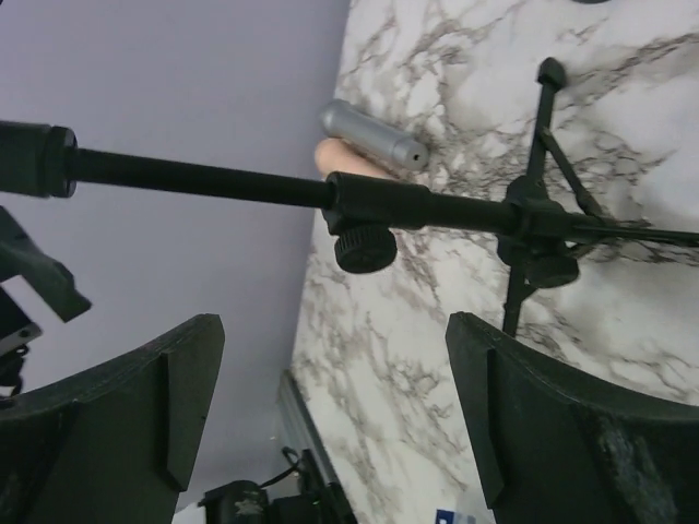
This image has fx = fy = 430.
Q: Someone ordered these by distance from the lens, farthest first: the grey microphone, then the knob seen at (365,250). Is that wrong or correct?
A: Correct.
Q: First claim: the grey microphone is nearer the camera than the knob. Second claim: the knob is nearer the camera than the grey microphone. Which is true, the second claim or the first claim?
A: The second claim.
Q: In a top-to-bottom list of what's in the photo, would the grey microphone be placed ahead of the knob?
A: Yes.
